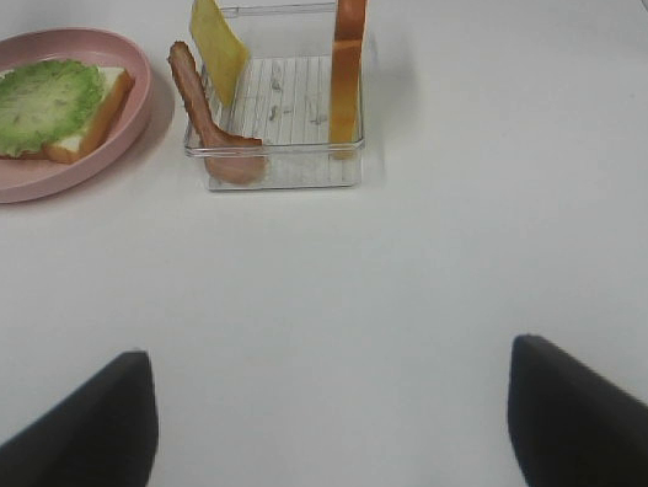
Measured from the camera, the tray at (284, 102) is 54.2 cm away.
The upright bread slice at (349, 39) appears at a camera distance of 41.5 cm.
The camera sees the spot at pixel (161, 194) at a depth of 48.4 cm.
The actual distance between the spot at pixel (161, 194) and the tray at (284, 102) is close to 14.0 cm.
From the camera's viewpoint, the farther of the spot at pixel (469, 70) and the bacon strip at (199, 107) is the spot at pixel (469, 70).
